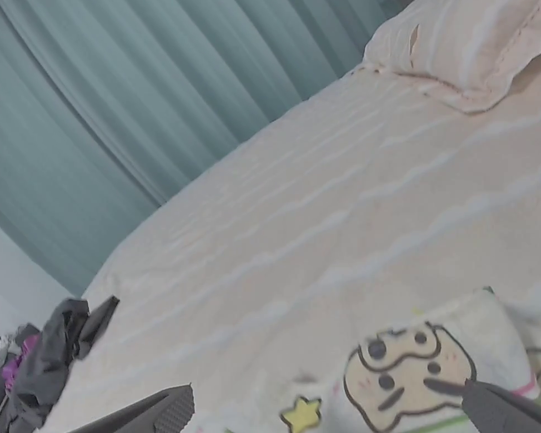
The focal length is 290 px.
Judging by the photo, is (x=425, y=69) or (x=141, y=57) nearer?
(x=425, y=69)

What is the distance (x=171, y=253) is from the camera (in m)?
0.581

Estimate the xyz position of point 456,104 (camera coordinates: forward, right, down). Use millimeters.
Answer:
(272, 202, -132)

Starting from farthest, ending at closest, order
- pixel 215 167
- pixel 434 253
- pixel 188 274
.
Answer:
pixel 215 167 → pixel 188 274 → pixel 434 253

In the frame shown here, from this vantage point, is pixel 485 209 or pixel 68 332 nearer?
pixel 485 209

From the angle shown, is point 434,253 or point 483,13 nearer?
point 434,253

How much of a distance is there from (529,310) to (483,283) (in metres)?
0.028

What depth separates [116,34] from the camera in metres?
1.317

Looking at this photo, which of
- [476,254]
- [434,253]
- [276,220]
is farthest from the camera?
[276,220]

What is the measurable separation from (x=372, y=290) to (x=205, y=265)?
0.900 ft

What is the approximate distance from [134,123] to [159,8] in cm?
61.9

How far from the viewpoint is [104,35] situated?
52.14 inches

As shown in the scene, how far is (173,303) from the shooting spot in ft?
1.221

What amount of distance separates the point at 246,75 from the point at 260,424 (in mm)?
1484

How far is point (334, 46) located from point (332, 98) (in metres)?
0.746

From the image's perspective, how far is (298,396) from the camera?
0.129 m

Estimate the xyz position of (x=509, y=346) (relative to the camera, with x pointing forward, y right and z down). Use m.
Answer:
(0.069, 0.078, 0.042)

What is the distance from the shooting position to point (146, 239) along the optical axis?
3.282 ft

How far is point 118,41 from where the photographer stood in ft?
4.387

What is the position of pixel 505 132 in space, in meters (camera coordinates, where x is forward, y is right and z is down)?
(0.189, 0.193, -0.077)

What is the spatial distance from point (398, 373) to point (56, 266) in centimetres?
293.9

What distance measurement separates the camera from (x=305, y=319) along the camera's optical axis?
7.34 inches

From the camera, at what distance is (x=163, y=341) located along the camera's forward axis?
1.015ft
